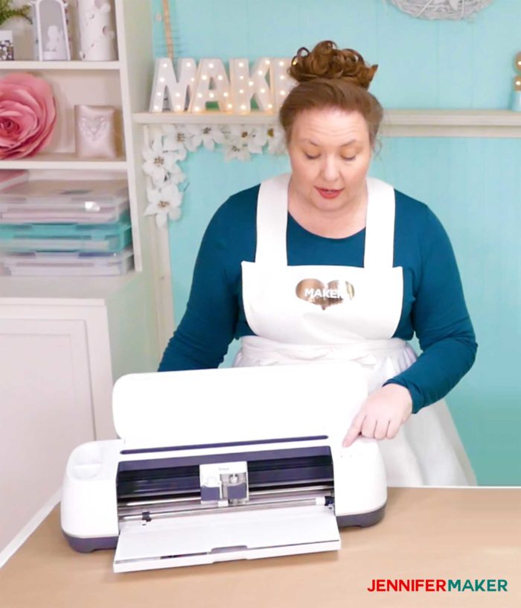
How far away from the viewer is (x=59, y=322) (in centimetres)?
225

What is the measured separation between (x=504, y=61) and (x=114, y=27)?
105 centimetres

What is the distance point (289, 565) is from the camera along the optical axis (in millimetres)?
1179

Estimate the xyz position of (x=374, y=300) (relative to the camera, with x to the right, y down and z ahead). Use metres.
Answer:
(0.22, -0.01, 1.73)

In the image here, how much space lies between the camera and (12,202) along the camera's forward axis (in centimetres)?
240

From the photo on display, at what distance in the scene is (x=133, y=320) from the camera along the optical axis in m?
2.45

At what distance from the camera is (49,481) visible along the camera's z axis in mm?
2381

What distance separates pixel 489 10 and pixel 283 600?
5.84 ft

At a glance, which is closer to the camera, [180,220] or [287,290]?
[287,290]

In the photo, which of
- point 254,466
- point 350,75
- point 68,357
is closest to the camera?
point 254,466

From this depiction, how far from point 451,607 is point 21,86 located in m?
1.85

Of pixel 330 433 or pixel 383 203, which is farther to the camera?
pixel 383 203

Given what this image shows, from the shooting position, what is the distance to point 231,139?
2.49 m

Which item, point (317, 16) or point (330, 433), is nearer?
point (330, 433)

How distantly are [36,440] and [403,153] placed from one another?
126 centimetres

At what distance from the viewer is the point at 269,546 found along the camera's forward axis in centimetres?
117

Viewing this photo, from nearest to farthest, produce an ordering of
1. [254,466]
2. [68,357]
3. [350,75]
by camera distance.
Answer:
[254,466] < [350,75] < [68,357]

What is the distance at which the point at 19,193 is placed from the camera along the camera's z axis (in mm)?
2445

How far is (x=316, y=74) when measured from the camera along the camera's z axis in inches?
65.1

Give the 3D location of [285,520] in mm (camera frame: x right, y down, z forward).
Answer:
(34, 298, 1227)

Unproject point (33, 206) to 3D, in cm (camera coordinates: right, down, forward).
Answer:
(-61, -26, 240)

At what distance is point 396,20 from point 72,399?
132cm

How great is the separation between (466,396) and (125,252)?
1.09 m
